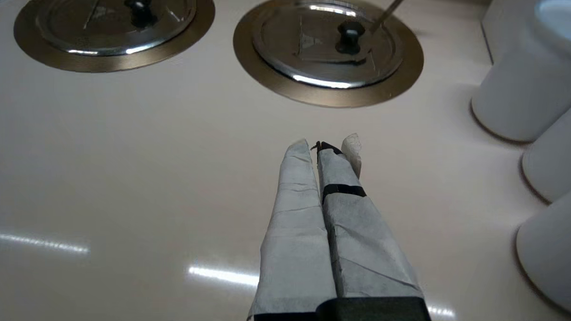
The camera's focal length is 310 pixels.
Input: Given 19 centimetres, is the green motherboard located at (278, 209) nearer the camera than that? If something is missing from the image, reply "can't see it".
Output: can't see it
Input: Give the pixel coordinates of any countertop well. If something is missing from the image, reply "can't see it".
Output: (265, 82)
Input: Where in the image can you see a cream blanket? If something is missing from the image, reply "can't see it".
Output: can't see it
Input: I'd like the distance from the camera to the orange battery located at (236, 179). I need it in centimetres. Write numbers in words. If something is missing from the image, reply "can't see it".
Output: can't see it
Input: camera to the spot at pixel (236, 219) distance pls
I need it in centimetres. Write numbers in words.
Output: thirty centimetres
